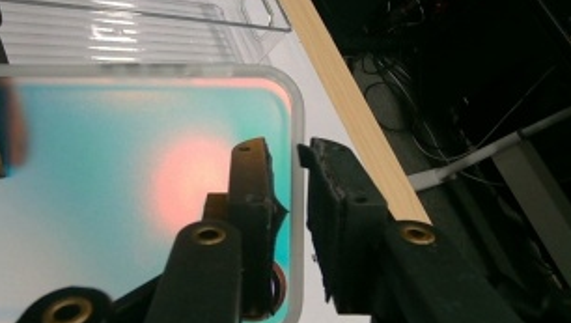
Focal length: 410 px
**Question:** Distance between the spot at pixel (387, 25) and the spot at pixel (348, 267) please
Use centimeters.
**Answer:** Approximately 195.3 centimeters

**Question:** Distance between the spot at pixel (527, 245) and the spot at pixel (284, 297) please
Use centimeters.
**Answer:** Approximately 222.6 centimeters

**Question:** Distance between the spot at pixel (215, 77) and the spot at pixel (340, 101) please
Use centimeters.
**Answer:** Approximately 40.4 centimeters

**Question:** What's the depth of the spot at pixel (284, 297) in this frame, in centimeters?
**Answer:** Approximately 11.8 centimeters

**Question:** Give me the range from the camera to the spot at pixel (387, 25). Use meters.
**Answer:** Approximately 1.868 meters

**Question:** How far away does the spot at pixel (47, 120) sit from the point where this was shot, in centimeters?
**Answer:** Approximately 11.8 centimeters

